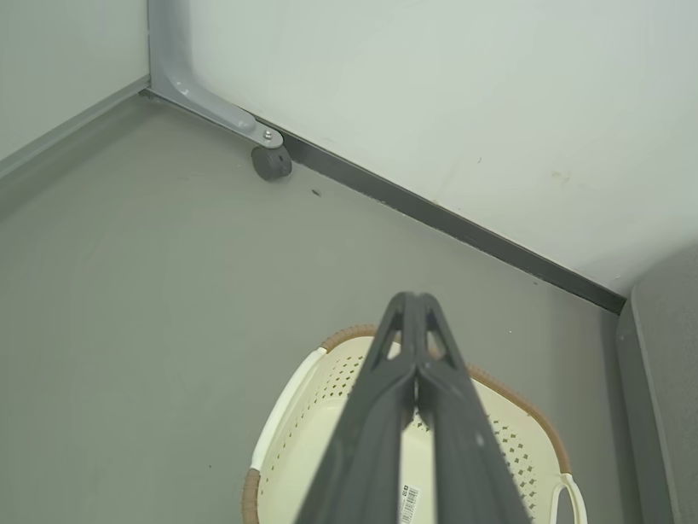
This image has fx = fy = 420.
Query: quick check: the point at (94, 10) or the point at (200, 165) closer to cam?
Result: The point at (94, 10)
Query: Which object has the greater depth, the point at (462, 30) or the point at (492, 310)?
Result: The point at (492, 310)
Query: How far back from the lens is the point at (268, 234)?
Result: 0.681 m
Query: What's the depth of the point at (684, 190) in this frame?
Result: 0.594 m
Query: Say the depth of the point at (200, 231).
Result: 0.644 m
